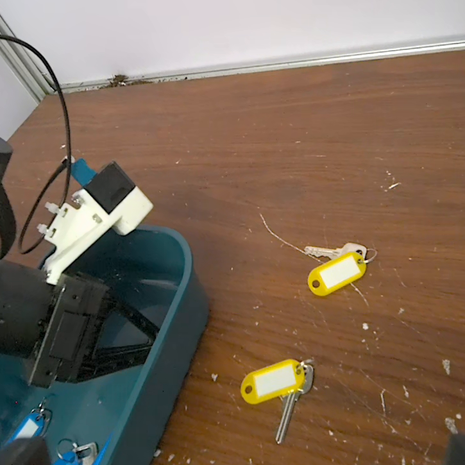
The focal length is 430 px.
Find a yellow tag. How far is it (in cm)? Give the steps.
Position in the image: (344, 270)
Edge pixels: (309, 287), (363, 260)
Size in the image = √((363 - 309)² + (287 - 260)²) = 60 px
Actual size ≈ 4.9 cm
Distance = focal length × actual size / size in the image = 430 × 4.9 / 60 = 35.1 cm
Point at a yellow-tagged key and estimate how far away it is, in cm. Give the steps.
Position in the image: (270, 382)
Edge pixels: (241, 393), (303, 371)
Size in the image = √((303 - 241)² + (393 - 371)²) = 66 px
Actual size ≈ 5.0 cm
Distance = focal length × actual size / size in the image = 430 × 5.0 / 66 = 32.6 cm
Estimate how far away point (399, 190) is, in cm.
39.6
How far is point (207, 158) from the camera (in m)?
0.542
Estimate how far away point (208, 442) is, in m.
0.313
